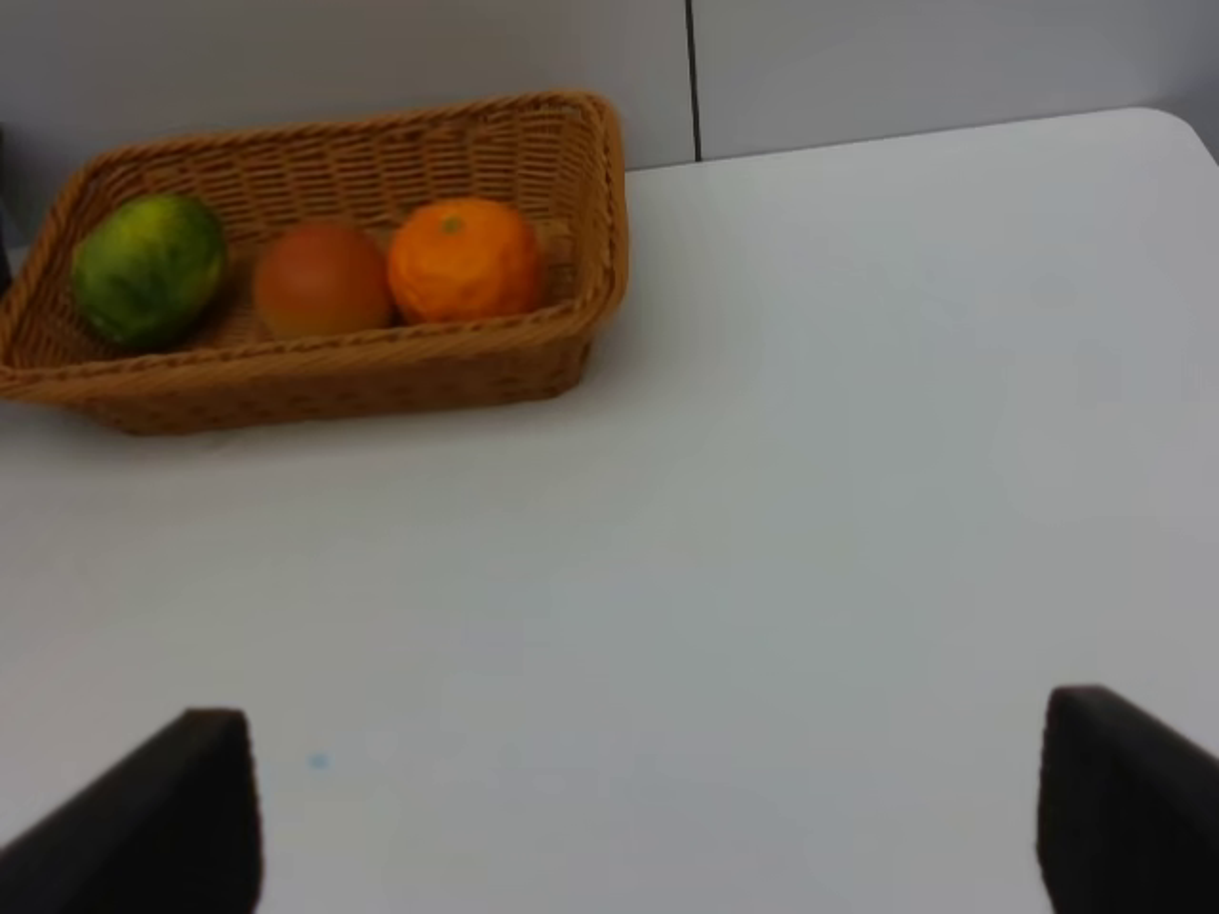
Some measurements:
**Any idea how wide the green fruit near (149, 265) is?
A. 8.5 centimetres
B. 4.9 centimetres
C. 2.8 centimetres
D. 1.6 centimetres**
A.

